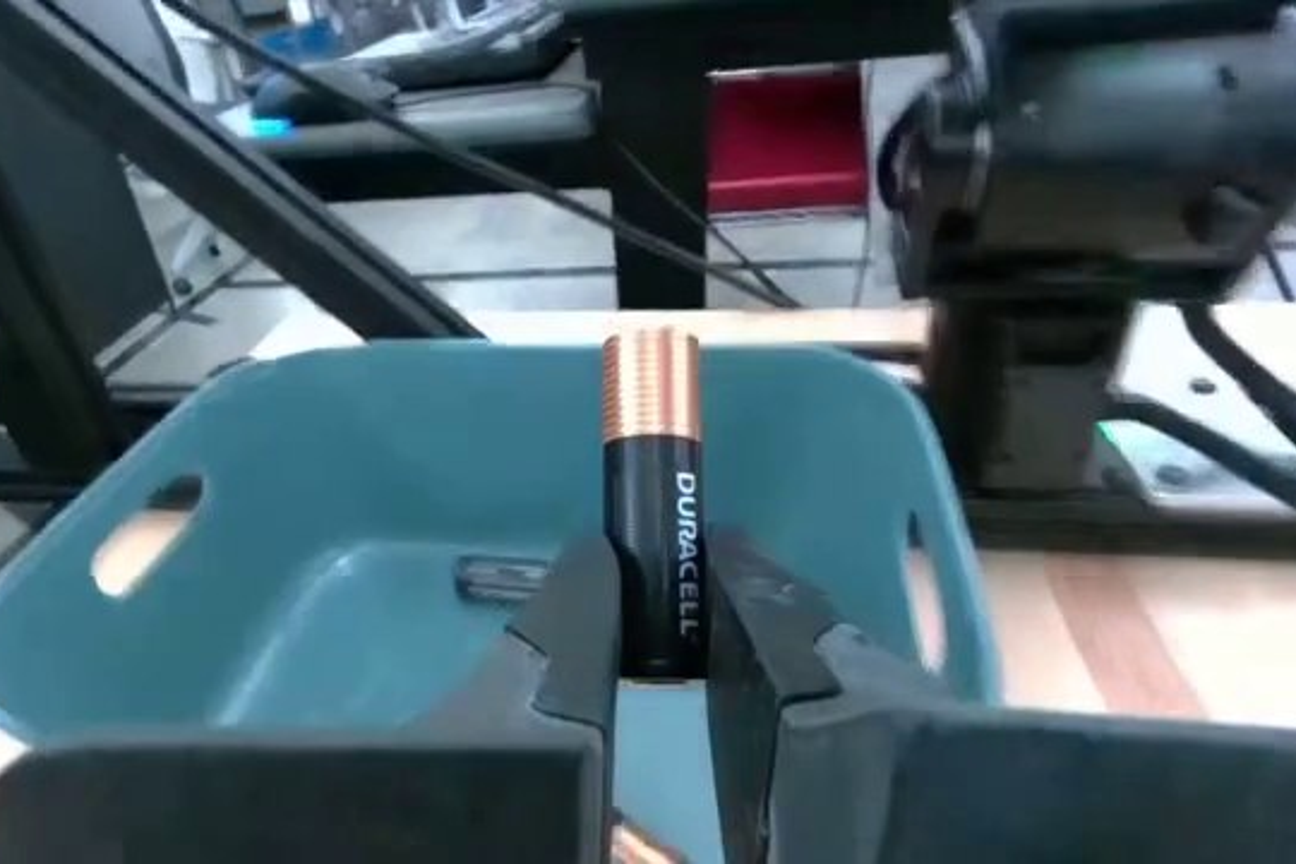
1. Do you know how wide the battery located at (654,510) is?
My estimate is 1.3 cm.
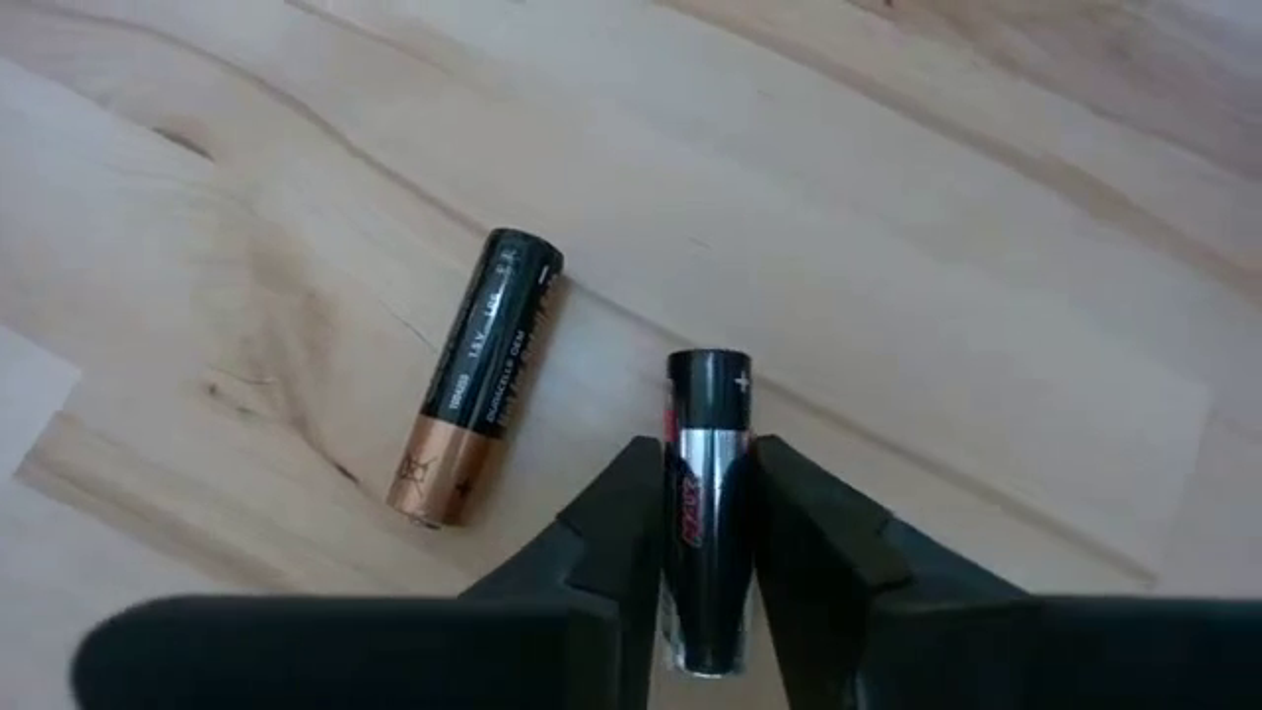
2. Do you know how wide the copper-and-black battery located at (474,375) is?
My estimate is 1.3 cm.
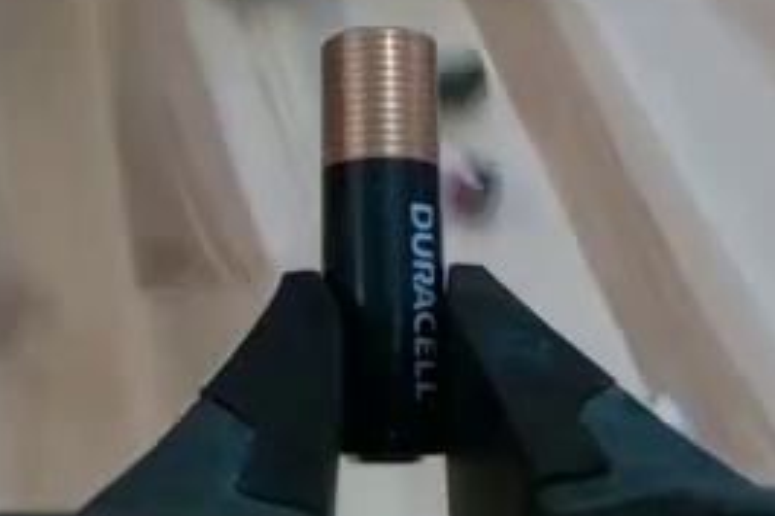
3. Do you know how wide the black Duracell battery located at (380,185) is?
My estimate is 1.3 cm.
